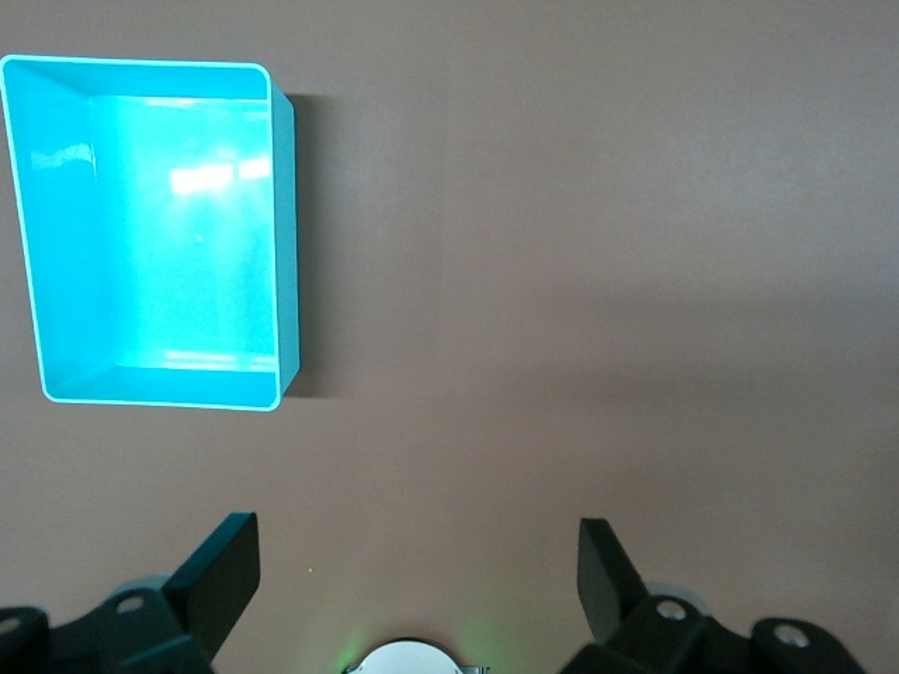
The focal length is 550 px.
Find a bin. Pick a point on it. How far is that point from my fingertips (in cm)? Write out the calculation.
Where the fingertips would meet: at (419, 548), depth ≈ 16.4 cm
Bin: at (155, 232), depth ≈ 59.7 cm
Ahead = object depth - fingertip depth = 59.7 - 16.4 = 43.3 cm
Right of the fingertips ≈ -32.0 cm
Down from the fingertips ≈ -18.4 cm
Straight-line distance = sqrt(ahead^2 + right^2 + down^2) = sqrt(43.3^2 + (-32.0)^2 + (-18.4)^2) = 56.9 cm
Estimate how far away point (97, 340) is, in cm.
60.3
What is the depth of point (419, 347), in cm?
62.6
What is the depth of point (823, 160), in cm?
57.9
